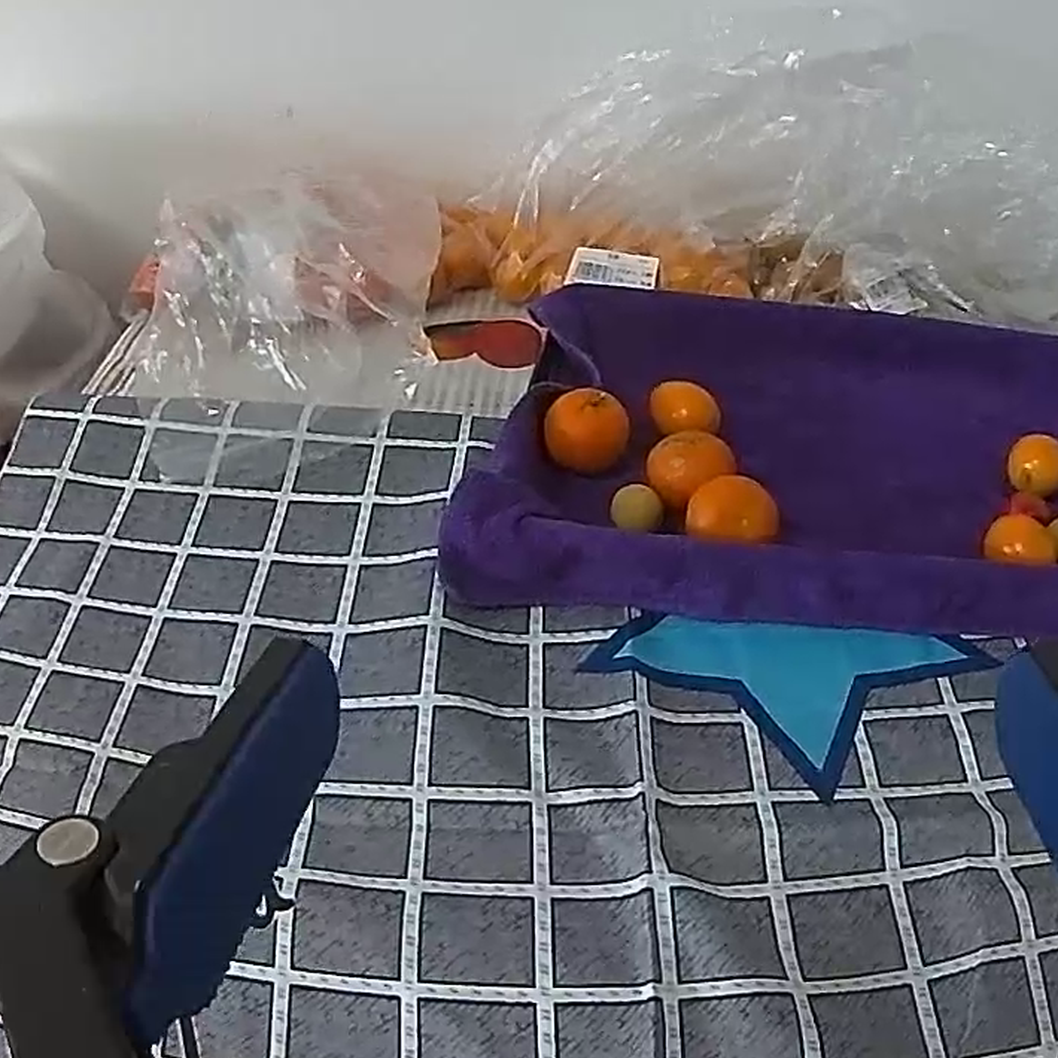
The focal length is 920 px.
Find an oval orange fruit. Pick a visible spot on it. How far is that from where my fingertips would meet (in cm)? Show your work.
Where the fingertips would meet: at (666, 640), depth ≈ 13.1 cm
Oval orange fruit: at (727, 507), depth ≈ 38.7 cm
Ahead = object depth - fingertip depth = 38.7 - 13.1 = 25.6 cm
Right of the fingertips ≈ 2.6 cm
Down from the fingertips ≈ 1.0 cm
Total distance = √(ahead² + right² + down²) = √(25.6² + 2.6² + 1.0²) = 25.8 cm
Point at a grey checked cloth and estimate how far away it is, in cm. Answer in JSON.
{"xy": [595, 1011], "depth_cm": 23.4}
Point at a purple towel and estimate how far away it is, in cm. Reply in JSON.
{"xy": [876, 425], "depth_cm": 49.2}
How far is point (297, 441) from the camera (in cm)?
43.7
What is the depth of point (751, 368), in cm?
52.6
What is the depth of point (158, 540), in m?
0.378
